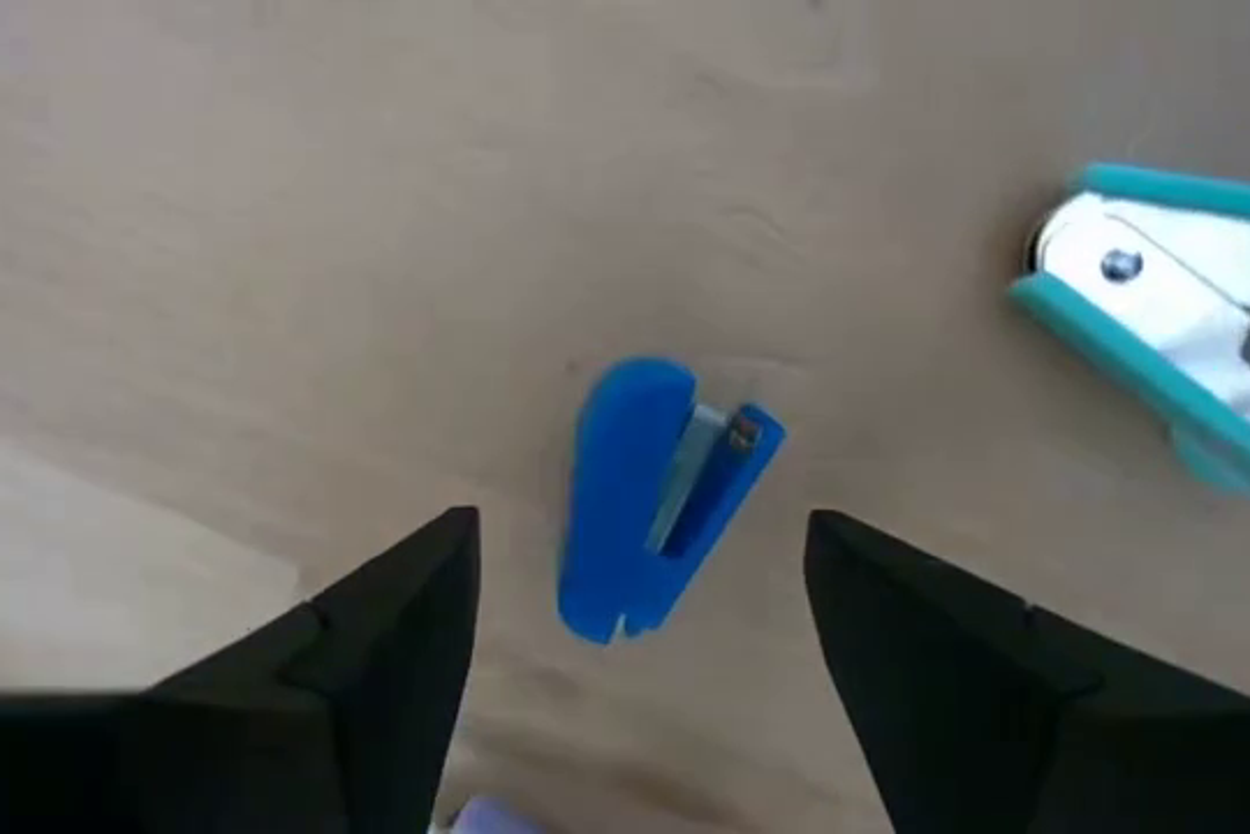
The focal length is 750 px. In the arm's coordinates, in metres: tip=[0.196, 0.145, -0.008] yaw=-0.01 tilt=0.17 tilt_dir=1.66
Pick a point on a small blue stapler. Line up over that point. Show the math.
Small blue stapler: pixel (640, 501)
Going straight down, the gripper lands at: (653, 544)
Gap right in the image ≈ -0.002 m
Gap up in the image ≈ 0.009 m
Image right, in the arm's axes = (cos(yaw), sin(yaw)) = (cos(-0.01), sin(-0.01)) = (1.000, -0.010)
Image up, in the arm's axes = (-sin(yaw), cos(yaw)) = (0.010, 1.000)
Move = gap right · image right + gap up · image up = -0.002 · (1.000, -0.010) + 0.009 · (0.010, 1.000) = (-0.002, 0.009) m
Target = tip + move = (0.196, 0.145) + (-0.002, 0.009) = (0.194, 0.154) m
Distance to move = √((-0.002)² + 0.009²) = 0.009 m
Already lined up (within 0.02 m)? 0.009 < 0.02, so yes
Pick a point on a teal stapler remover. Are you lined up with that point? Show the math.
Teal stapler remover: pixel (1184, 302)
Going straight down, the gripper lands at: (653, 544)
Gap right in the image ≈ 0.069 m
Gap up in the image ≈ 0.036 m
Image right, in the arm's axes = (cos(yaw), sin(yaw)) = (cos(-0.01), sin(-0.01)) = (1.000, -0.010)
Image up, in the arm's axes = (-sin(yaw), cos(yaw)) = (0.010, 1.000)
Move = gap right · image right + gap up · image up = 0.069 · (1.000, -0.010) + 0.036 · (0.010, 1.000) = (0.069, 0.035) m
Target = tip + move = (0.196, 0.145) + (0.069, 0.035) = (0.265, 0.180) m
Distance to move = √(0.069² + 0.035²) = 0.077 m
Lined up (within 0.02 m)? 0.077 ≥ 0.02, so no
